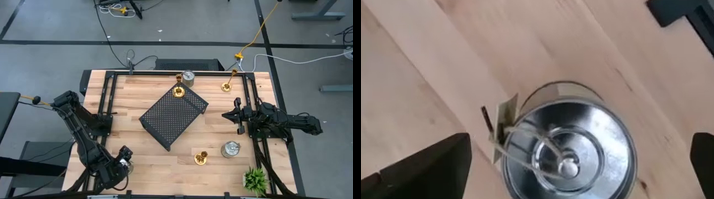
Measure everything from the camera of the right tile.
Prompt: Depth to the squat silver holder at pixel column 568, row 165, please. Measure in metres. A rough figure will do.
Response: 0.17

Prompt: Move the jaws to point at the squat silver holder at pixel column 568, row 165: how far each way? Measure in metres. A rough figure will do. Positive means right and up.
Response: 0.00, -0.04

